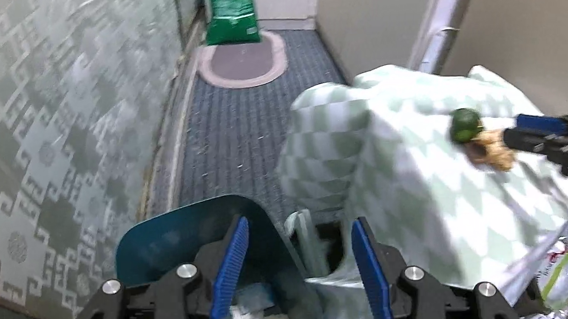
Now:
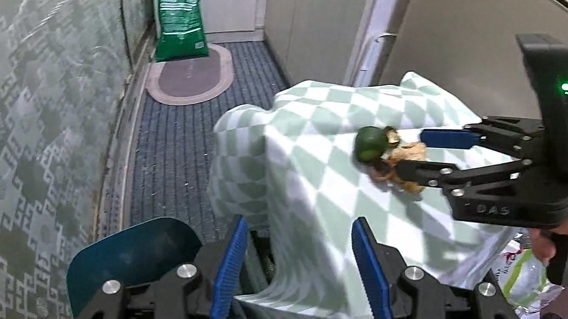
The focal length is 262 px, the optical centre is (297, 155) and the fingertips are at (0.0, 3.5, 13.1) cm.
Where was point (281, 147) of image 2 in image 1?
[387, 122]
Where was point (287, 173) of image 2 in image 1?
[397, 147]
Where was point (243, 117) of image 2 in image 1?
[334, 92]
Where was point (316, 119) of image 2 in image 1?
[413, 99]
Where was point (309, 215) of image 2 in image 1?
[423, 188]
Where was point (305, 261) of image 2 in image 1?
[403, 238]
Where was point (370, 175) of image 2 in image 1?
[465, 155]
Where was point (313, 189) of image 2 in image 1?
[424, 162]
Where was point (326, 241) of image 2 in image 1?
[441, 213]
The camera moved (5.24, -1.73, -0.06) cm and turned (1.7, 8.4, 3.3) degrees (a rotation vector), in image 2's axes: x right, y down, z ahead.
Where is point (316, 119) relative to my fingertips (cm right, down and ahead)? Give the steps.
In image 1: (413, 99)
Lens distortion: too large to triangulate
Estimated depth ~ 23.2 cm
Right of the camera = (x - centre x) * depth / focal length = (316 - 297) * 23.2 / 262 = 1.7 cm
Down from the camera = (y - centre y) * depth / focal length = (119 - 155) * 23.2 / 262 = -3.2 cm
From the fingertips = (right, down, depth) - fingertips = (1.7, -3.2, 23.2) - (0.0, 3.5, 13.1) = (1.7, -6.7, 10.1) cm
Between the fingers? no
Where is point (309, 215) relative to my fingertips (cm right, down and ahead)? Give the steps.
In image 1: (423, 188)
Lens distortion: too large to triangulate
Estimated depth ~ 16.6 cm
Right of the camera = (x - centre x) * depth / focal length = (309 - 297) * 16.6 / 262 = 0.8 cm
Down from the camera = (y - centre y) * depth / focal length = (215 - 155) * 16.6 / 262 = 3.8 cm
From the fingertips = (right, down, depth) - fingertips = (0.8, 3.8, 16.6) - (0.0, 3.5, 13.1) = (0.8, 0.3, 3.5) cm
Between the fingers? no
